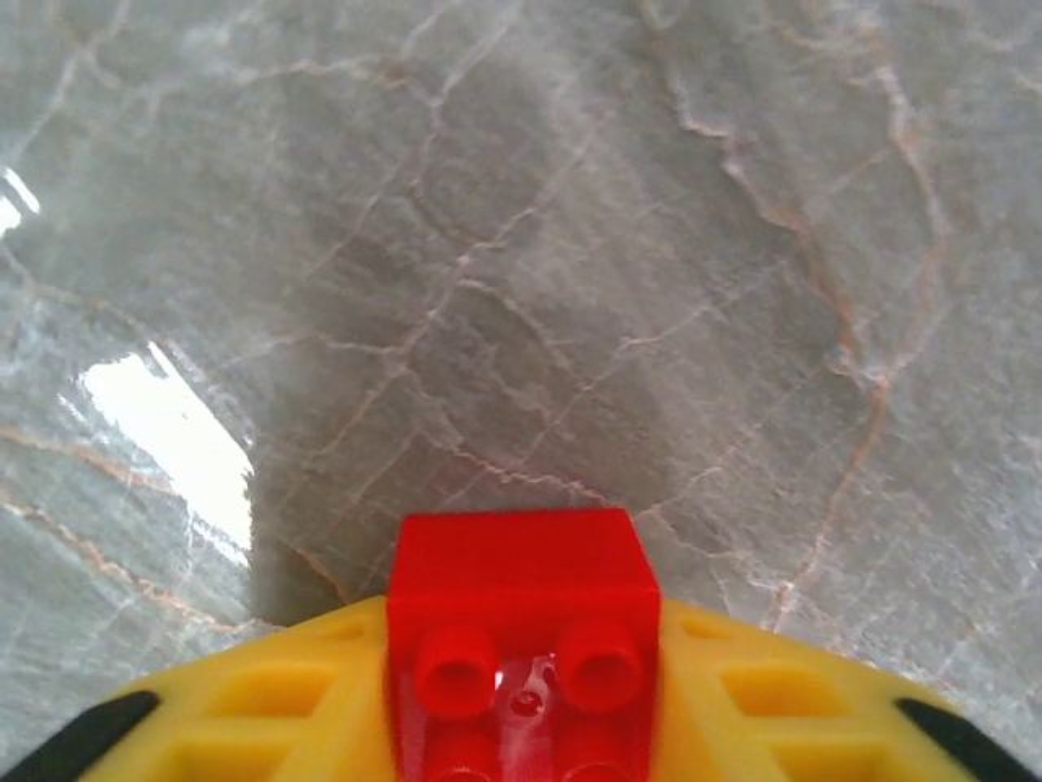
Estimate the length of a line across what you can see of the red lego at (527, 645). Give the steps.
Physical size ≈ 3.2 cm
Endpoints: (389, 645), (656, 645)
Apparent size = 656 - 389 = 267 px
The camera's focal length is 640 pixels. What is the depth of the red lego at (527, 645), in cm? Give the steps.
Distance = focal length × physical size / apparent size = 640 × 3.2 / 267 = 7.7 cm
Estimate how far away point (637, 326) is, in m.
0.085
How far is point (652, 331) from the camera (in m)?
0.085
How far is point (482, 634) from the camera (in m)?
0.073
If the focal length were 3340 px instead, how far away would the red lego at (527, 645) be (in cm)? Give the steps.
Distance = focal length × physical size / apparent size = 3340 × 3.2 / 267 = 40.0 cm
